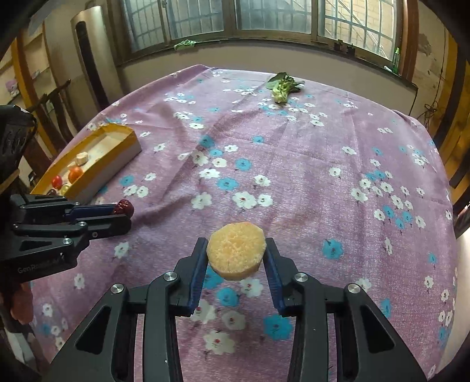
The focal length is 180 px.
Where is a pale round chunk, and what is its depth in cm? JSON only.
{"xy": [235, 248], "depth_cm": 10.4}
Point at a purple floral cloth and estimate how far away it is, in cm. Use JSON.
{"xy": [340, 177], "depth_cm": 21.6}
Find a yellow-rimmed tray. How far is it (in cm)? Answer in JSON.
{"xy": [108, 159], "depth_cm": 23.1}
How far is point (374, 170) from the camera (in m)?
0.221
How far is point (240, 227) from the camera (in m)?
0.113
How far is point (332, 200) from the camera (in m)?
0.195
